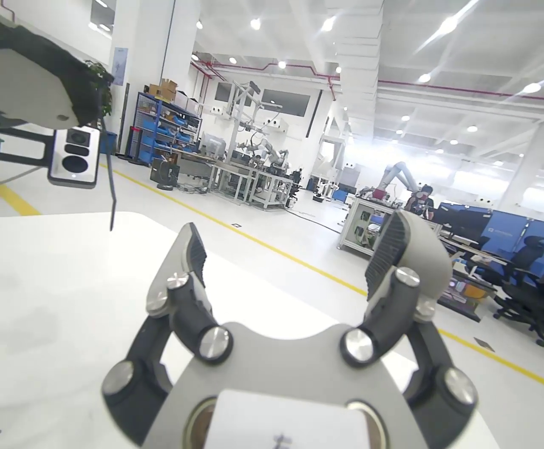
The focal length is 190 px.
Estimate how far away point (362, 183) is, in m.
6.136
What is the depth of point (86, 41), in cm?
433.6
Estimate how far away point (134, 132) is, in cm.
420.8
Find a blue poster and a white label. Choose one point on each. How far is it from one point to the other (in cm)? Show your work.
Blue poster: at (120, 63), depth: about 383.4 cm
White label: at (290, 421), depth: about 4.1 cm
Gap in the image plane: about 455.4 cm
Depth gap = 383.4 - 4.1 = 379.3 cm
Straight-line distance = sqrt(gap in the image plane^2 + depth gap^2) = sqrt(455.4^2 + 379.3^2) = 592.7 cm
